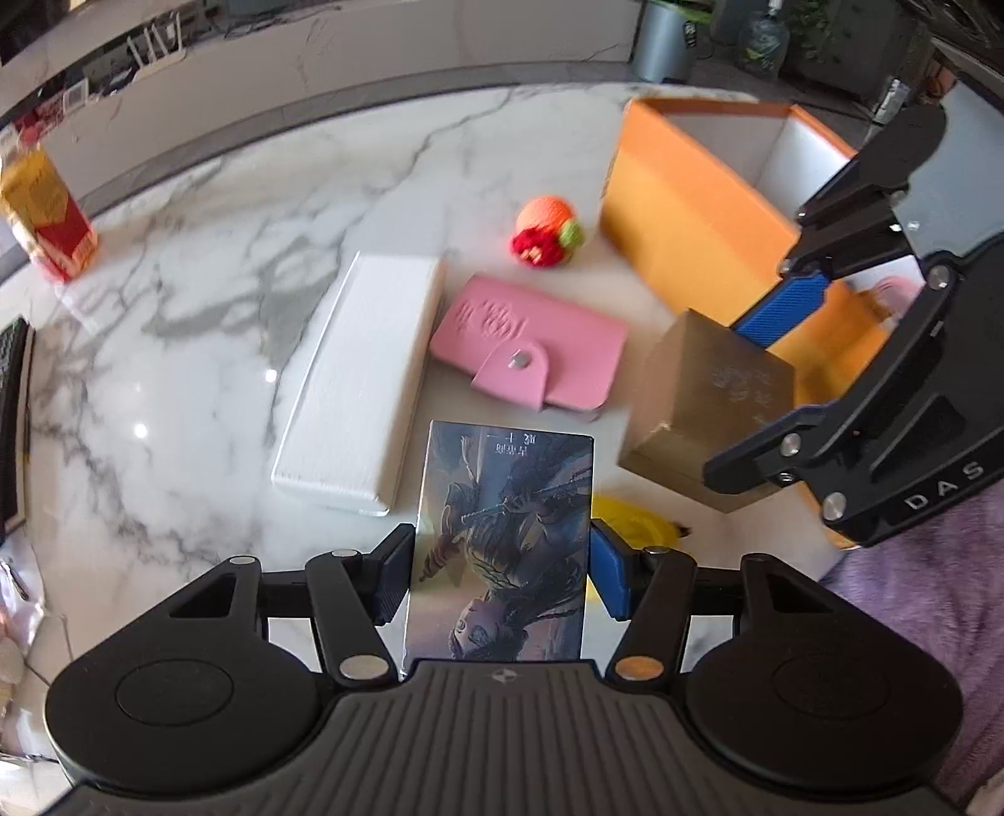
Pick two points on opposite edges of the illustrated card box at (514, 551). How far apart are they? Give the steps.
Physical size ≈ 4.7 cm
Edges: (416, 544), (588, 557)
Apparent size = √((588 - 416)² + (557 - 544)²) = 172 px
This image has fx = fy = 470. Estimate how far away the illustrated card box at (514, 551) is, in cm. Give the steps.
Distance from the camera = focal length · physical size / apparent size = 470 · 4.7 / 172 = 12.8 cm
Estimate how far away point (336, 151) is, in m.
0.367
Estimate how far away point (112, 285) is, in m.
0.286
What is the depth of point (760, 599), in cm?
7.2
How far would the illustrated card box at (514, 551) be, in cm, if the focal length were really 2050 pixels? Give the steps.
Distance from the camera = focal length · physical size / apparent size = 2050 · 4.7 / 172 = 56.0 cm
